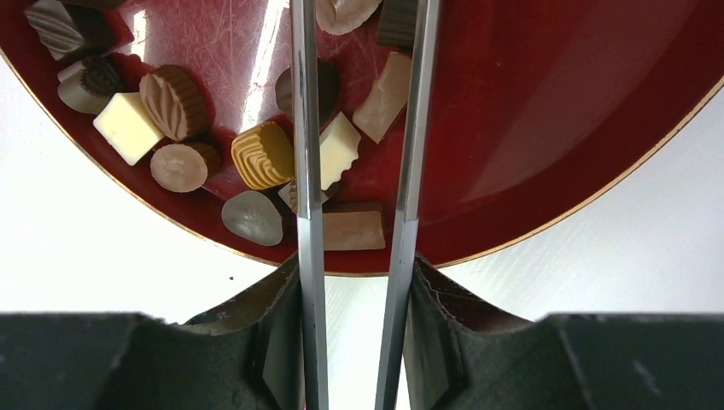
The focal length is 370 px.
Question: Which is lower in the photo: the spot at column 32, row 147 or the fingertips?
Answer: In the photo, the fingertips appear lower than the spot at column 32, row 147.

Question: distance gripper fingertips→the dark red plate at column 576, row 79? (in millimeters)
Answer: Roughly 110 mm.

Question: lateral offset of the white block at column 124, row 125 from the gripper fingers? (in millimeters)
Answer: Close to 112 mm left.

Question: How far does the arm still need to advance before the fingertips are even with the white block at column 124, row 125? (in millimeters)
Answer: 60 mm more.

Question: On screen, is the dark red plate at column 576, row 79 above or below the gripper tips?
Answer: In the photo, the dark red plate at column 576, row 79 is above the gripper tips.

